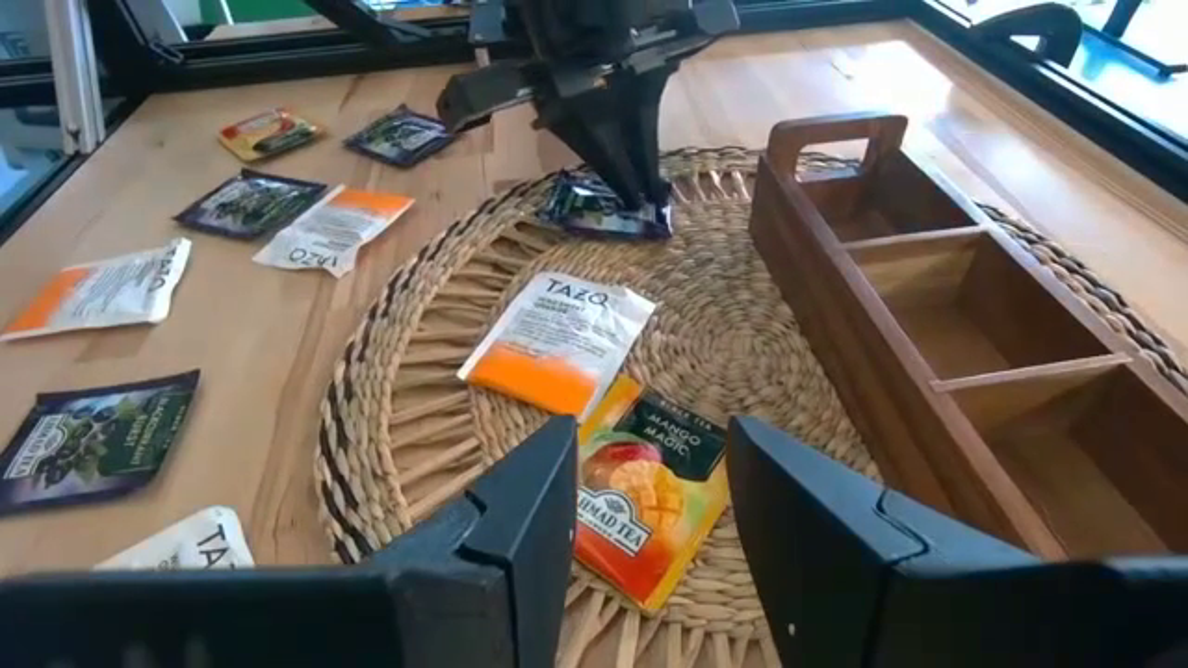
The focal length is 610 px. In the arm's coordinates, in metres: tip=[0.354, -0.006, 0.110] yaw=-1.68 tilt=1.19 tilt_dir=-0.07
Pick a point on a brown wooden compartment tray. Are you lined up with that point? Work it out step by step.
Brown wooden compartment tray: pixel (1021, 420)
Spot straight below the gripper: (671, 663)
Offset right in the picture ≈ 0.135 m
Offset up in the picture ≈ 0.074 m
Picture right, in the arm's axes = (cos(yaw), sin(yaw)) = (cos(-1.68), sin(-1.68)) = (-0.109, -0.994)
Picture up, in the arm's axes = (-sin(yaw), cos(yaw)) = (0.994, -0.109)
Move = offset right * picture right + offset up * picture up = 0.135 * (-0.109, -0.994) + 0.074 * (0.994, -0.109) = (0.059, -0.142) m
Goal = tip + move = (0.354, -0.006) + (0.059, -0.142) = (0.413, -0.148) m
Distance to move = sqrt(0.059^2 + (-0.142)^2) = 0.154 m
Lined up (within 0.02 m)? 0.154 >= 0.02, so no
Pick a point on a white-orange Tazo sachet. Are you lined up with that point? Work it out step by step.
White-orange Tazo sachet: pixel (550, 353)
Spot straight below the gripper: (671, 663)
Offset right in the picture ≈ -0.046 m
Offset up in the picture ≈ 0.131 m
Picture right, in the arm's axes = (cos(yaw), sin(yaw)) = (cos(-1.68), sin(-1.68)) = (-0.109, -0.994)
Picture up, in the arm's axes = (-sin(yaw), cos(yaw)) = (0.994, -0.109)
Move = offset right * picture right + offset up * picture up = -0.046 * (-0.109, -0.994) + 0.131 * (0.994, -0.109) = (0.135, 0.031) m
Goal = tip + move = (0.354, -0.006) + (0.135, 0.031) = (0.489, 0.025) m
Distance to move = sqrt(0.135^2 + 0.031^2) = 0.139 m
Lined up (within 0.02 m)? 0.139 >= 0.02, so no
